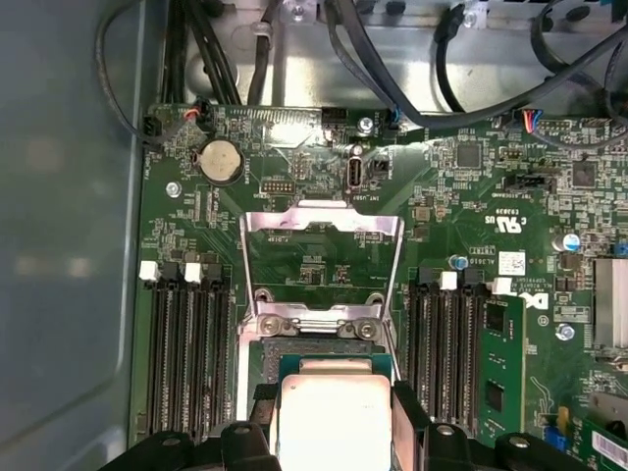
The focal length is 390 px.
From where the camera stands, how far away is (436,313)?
18.6 centimetres

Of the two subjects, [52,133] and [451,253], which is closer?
[52,133]

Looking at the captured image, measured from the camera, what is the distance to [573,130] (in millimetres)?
194

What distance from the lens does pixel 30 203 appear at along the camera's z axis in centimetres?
12.1

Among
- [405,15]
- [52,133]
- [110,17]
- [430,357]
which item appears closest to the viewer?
[52,133]

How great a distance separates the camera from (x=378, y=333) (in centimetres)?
18.4

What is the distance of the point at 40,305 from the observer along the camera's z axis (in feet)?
0.419

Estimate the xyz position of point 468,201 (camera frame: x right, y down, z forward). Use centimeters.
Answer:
(7.8, -1.9, 19.2)

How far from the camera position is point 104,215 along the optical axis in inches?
6.53

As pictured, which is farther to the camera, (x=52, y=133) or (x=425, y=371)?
(x=425, y=371)

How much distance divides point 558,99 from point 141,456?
0.243 m

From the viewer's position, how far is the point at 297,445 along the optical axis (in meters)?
0.142

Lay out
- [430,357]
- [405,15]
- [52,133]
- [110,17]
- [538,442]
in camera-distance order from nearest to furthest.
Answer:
1. [538,442]
2. [52,133]
3. [110,17]
4. [430,357]
5. [405,15]

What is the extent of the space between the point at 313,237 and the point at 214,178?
5.6cm

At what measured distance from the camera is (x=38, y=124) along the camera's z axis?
12.2 centimetres

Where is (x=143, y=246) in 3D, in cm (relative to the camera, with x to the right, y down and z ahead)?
(-8.3, 0.4, 19.2)

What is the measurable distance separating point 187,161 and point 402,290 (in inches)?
4.88

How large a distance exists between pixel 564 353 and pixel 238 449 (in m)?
0.169

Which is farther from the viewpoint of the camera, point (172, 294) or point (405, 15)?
point (405, 15)

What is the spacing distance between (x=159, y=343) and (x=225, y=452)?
0.107m

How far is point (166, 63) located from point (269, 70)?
0.056m

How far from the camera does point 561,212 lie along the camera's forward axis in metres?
0.192

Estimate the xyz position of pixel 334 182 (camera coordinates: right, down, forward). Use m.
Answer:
(0.011, -0.028, 0.193)
